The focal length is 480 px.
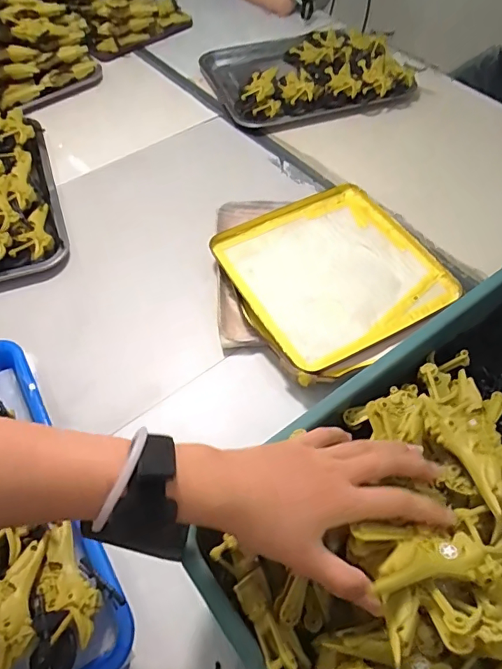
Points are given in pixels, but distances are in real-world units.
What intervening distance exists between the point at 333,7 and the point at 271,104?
466mm

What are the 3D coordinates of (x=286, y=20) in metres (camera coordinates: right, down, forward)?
(0.073, -0.645, 0.990)

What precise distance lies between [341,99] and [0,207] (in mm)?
560

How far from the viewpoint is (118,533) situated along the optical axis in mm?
300

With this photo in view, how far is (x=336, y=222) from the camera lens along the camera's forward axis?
0.658 metres

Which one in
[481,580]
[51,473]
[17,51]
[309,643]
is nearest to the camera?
[51,473]

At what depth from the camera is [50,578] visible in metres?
0.382

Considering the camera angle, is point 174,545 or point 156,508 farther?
point 174,545

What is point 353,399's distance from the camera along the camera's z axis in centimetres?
43.6

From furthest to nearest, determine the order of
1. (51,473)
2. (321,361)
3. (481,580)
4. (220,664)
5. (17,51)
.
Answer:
1. (17,51)
2. (321,361)
3. (220,664)
4. (481,580)
5. (51,473)

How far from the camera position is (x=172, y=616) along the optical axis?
41.1 cm

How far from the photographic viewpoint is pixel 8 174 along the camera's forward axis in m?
0.661

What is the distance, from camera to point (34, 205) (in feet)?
2.176

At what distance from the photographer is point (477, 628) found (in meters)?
0.289

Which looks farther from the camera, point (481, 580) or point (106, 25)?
point (106, 25)

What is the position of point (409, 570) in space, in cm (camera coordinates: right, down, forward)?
(9.4, 13.9, 28.4)

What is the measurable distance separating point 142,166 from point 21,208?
0.201 metres

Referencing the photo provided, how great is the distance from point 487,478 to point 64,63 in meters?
0.887

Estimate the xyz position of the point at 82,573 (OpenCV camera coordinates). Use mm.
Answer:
(-132, 186, 376)

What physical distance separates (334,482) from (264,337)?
268 mm

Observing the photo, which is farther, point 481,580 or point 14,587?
point 14,587

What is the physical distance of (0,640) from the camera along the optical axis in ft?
1.073

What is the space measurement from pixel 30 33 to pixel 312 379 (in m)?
0.714
